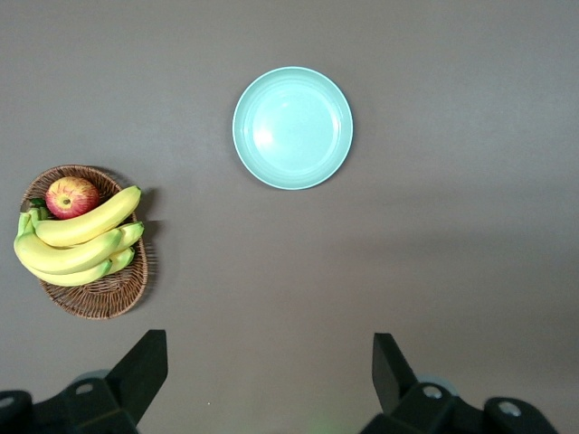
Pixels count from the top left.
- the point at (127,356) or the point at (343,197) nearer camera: The point at (127,356)
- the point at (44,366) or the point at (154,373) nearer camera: The point at (154,373)
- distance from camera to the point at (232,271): 0.648 m
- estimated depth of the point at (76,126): 0.610 m
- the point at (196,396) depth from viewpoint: 0.696 m
